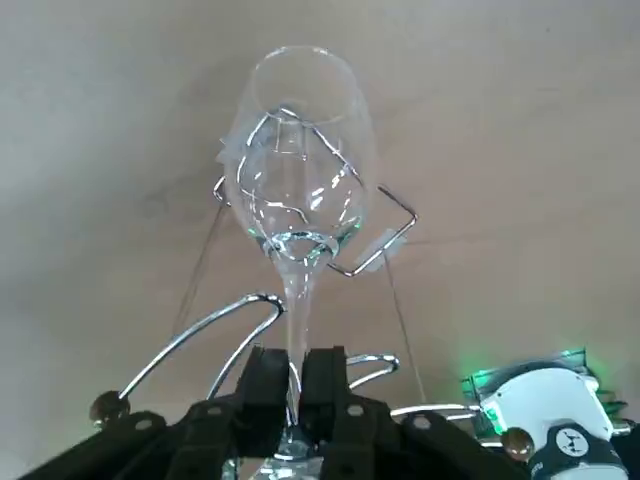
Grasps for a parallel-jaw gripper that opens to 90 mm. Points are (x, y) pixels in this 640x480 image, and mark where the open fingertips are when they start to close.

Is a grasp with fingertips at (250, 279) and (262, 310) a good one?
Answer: Yes

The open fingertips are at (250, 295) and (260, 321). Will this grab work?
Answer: No

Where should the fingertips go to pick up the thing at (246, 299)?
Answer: [[241, 288], [248, 308]]

